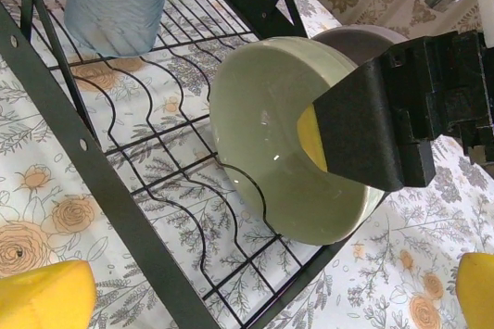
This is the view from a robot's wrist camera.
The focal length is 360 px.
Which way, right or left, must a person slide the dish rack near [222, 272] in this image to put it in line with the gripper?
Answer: Right.
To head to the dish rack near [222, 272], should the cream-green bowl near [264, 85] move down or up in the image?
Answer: Down.
